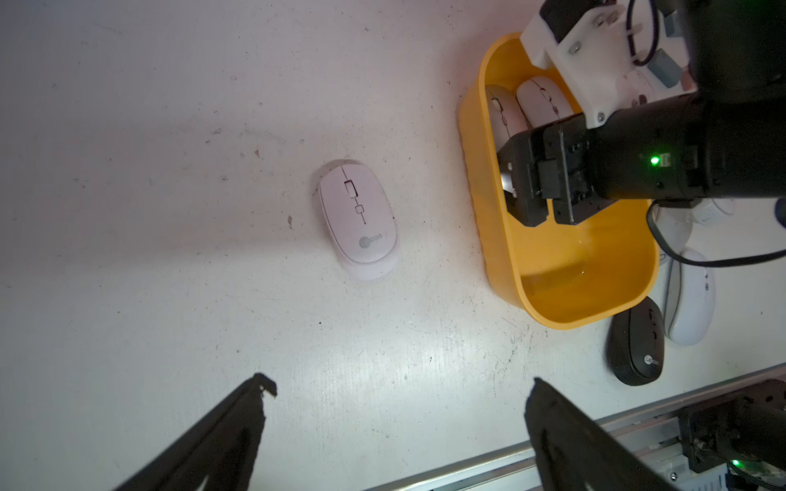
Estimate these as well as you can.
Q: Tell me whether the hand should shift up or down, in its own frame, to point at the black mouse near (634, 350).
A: down
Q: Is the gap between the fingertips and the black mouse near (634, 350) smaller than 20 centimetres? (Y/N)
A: N
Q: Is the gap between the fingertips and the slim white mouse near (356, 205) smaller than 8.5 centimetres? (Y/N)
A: N
